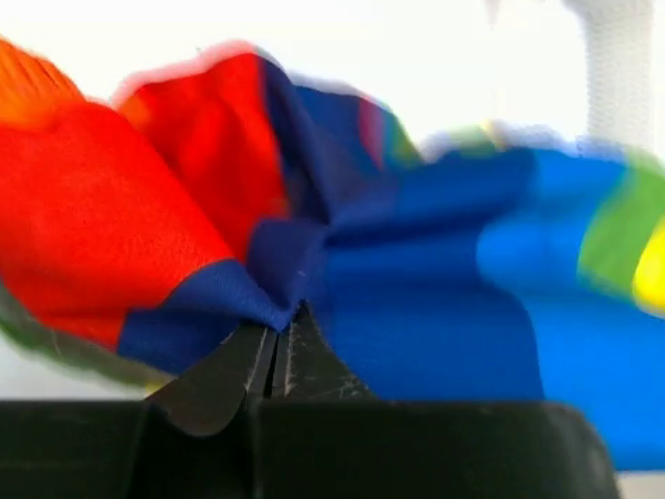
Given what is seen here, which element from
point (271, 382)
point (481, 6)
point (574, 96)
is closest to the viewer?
point (271, 382)

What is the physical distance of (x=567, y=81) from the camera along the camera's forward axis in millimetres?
801

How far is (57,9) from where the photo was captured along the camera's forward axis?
0.412m

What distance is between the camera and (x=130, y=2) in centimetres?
44.5

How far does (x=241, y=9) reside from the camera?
504 mm

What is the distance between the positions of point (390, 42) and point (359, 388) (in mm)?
585

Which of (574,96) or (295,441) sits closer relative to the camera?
(295,441)

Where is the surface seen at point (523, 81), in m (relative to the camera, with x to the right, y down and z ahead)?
(0.252, -0.223, 0.741)

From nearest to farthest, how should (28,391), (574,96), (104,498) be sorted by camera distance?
(104,498), (28,391), (574,96)

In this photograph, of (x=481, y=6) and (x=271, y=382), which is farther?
(x=481, y=6)

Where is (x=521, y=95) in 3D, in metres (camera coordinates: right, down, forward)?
(0.249, -0.204, 0.740)

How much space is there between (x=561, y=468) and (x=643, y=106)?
87.7cm

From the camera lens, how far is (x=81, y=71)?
1.394 feet

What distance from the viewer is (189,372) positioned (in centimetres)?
9.1

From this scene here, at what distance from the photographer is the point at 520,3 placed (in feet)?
2.397

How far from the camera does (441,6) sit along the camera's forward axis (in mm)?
655

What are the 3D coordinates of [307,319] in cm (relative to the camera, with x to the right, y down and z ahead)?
(-0.6, 1.6, 12.4)

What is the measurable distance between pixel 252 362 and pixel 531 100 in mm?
748

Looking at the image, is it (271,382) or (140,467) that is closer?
(140,467)

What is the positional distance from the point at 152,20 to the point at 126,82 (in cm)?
6.0

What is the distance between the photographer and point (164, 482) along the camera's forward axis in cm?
4.3

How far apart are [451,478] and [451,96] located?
2.242 feet

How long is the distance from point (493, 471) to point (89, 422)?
2.4 centimetres
